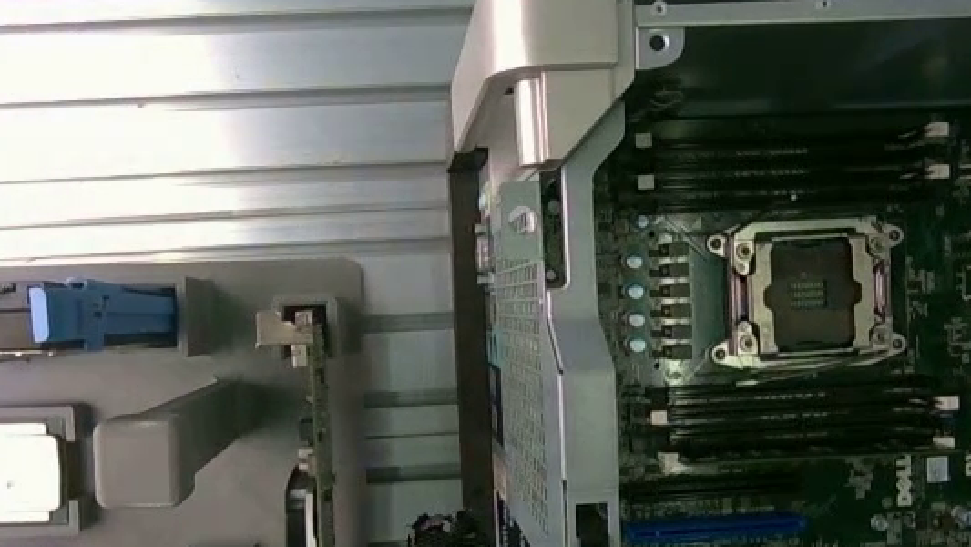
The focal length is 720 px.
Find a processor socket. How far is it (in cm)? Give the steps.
Pixel: (809, 303)
Edge pixels: (730, 294), (890, 292)
Apparent span = sqrt((890 - 730)**2 + (294 - 292)**2) = 160 px
Real span ~ 8.3 cm
Distance from the camera = focal length * real span / apparent span = 720 * 8.3 / 160 = 37.4 cm
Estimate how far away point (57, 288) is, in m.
0.21
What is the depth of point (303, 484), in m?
0.31
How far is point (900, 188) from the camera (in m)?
0.36
